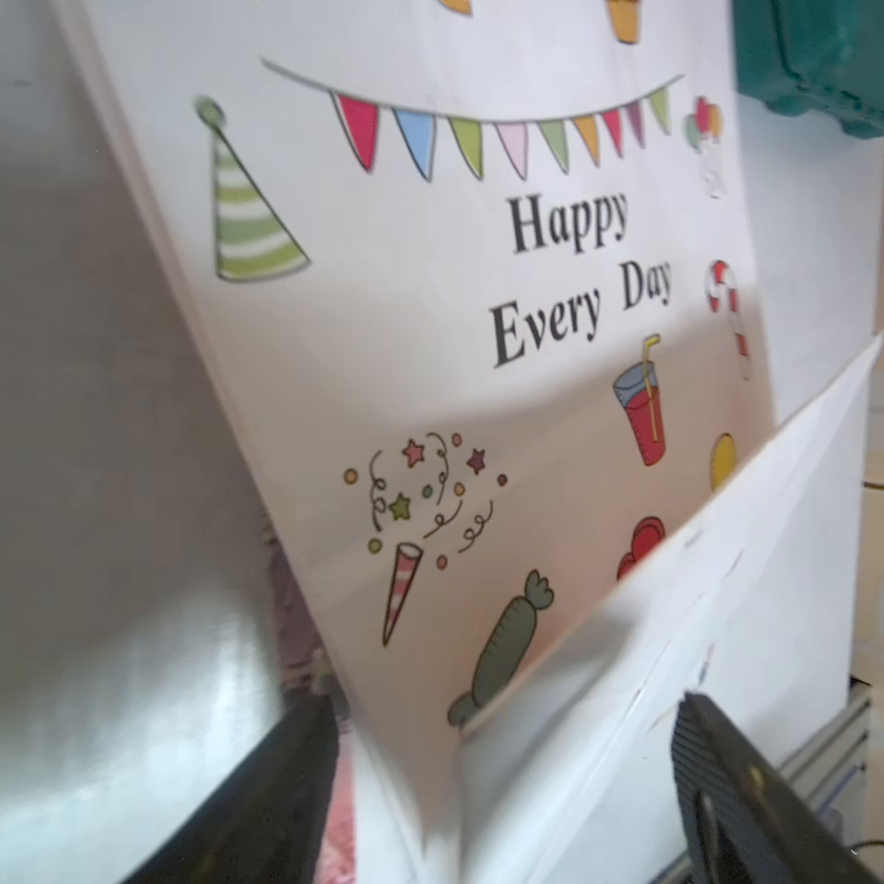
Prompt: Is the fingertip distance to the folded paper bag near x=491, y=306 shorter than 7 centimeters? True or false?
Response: false

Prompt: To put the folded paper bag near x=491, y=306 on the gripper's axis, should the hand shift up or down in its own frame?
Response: up

